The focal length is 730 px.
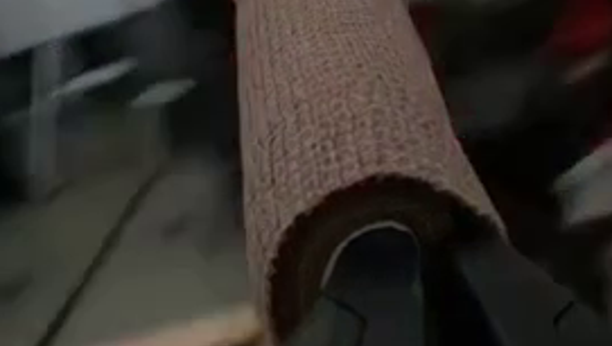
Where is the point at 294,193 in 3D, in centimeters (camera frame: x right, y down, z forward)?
(-0.1, 0.3, 10.0)

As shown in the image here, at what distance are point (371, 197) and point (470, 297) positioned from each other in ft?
0.072

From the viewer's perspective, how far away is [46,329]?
313.0 cm

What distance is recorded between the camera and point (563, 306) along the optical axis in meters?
0.072

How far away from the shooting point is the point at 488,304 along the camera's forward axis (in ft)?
0.246

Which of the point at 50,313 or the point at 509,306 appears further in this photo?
the point at 50,313

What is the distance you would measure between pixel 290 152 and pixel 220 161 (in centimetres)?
327.2

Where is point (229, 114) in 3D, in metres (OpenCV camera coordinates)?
(-0.328, -0.261, 3.247)

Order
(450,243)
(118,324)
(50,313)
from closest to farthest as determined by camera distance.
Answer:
1. (450,243)
2. (118,324)
3. (50,313)

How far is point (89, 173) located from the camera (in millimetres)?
5275

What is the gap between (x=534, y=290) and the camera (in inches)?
3.02

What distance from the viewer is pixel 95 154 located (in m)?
5.261

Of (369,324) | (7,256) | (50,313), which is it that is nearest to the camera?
(369,324)

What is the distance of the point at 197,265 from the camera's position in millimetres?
3258

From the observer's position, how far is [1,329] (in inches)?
129.31

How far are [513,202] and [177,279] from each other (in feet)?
9.730

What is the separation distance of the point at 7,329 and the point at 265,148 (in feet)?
11.295

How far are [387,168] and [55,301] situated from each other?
3519mm

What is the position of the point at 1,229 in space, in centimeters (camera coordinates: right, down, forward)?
(-186.2, 33.8, 473.0)

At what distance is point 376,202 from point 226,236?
339.2 cm

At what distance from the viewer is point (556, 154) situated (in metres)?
0.339

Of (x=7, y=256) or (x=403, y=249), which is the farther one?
(x=7, y=256)
